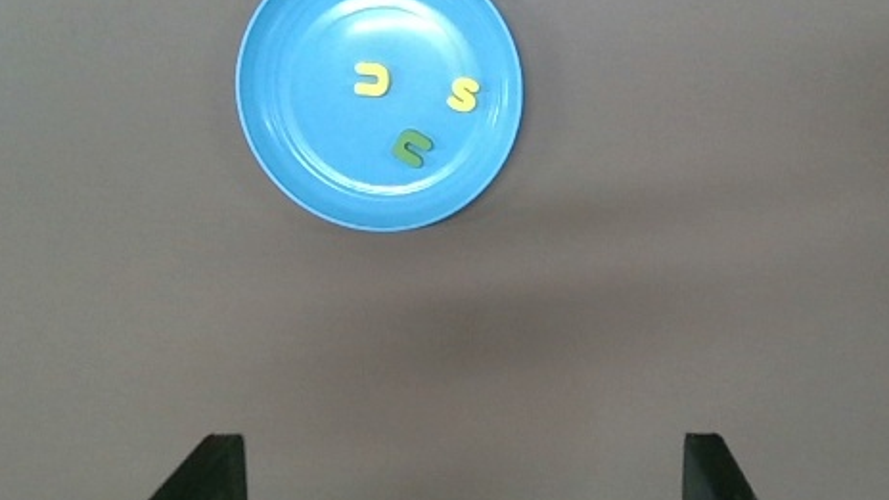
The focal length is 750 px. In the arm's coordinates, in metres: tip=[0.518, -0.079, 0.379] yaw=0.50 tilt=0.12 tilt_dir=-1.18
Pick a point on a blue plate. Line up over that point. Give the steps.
Blue plate: pixel (378, 73)
Spot straight below the gripper: (505, 153)
Gap right in the picture ≈ -0.089 m
Gap up in the picture ≈ 0.056 m
Picture right, in the arm's axes = (cos(yaw), sin(yaw)) = (cos(0.50), sin(0.50)) = (0.878, 0.479)
Picture up, in the arm's axes = (-sin(yaw), cos(yaw)) = (-0.479, 0.878)
Move = gap right * picture right + gap up * picture up = -0.089 * (0.878, 0.479) + 0.056 * (-0.479, 0.878) = (-0.105, 0.007) m
New position = tip + move = (0.518, -0.079) + (-0.105, 0.007) = (0.413, -0.072) m
Distance to move = sqrt((-0.105)^2 + 0.007^2) = 0.105 m
Lined up before moving (within 0.02 m)? 0.105 >= 0.02, so no
